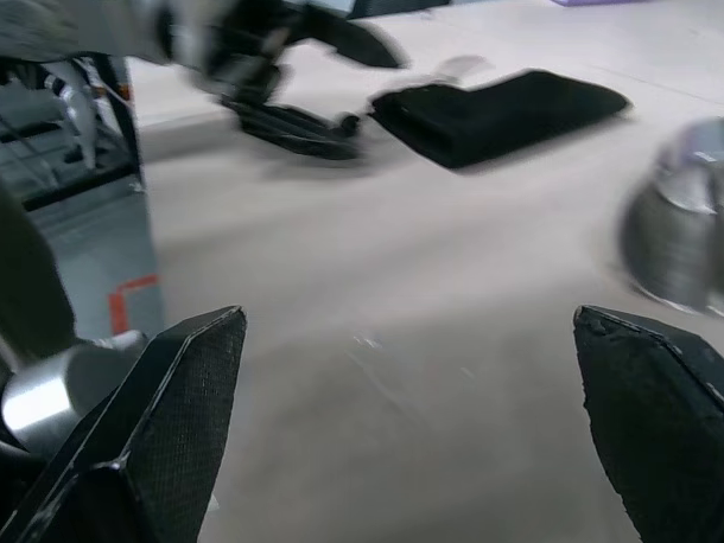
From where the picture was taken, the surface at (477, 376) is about 14.6 cm away.
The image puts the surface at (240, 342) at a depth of 9.8 cm.
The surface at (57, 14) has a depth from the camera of 26.6 cm.
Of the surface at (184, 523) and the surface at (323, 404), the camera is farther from the surface at (323, 404).
